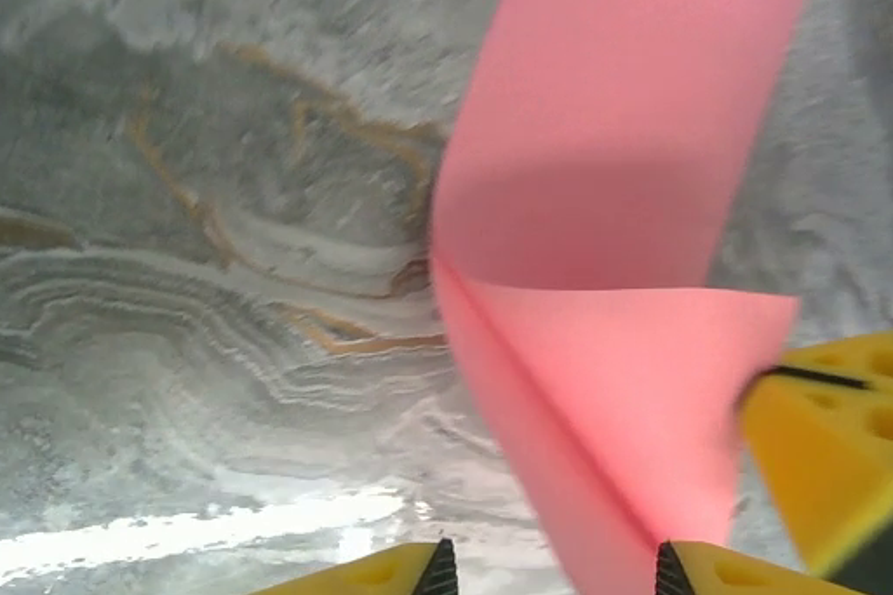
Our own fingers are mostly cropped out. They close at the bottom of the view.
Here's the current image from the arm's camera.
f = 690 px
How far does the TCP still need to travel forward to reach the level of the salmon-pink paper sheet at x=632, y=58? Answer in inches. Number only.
4.1

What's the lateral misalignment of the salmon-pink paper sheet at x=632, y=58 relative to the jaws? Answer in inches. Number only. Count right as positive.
+0.7

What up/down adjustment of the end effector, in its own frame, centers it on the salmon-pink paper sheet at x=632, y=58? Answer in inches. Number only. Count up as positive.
+2.3

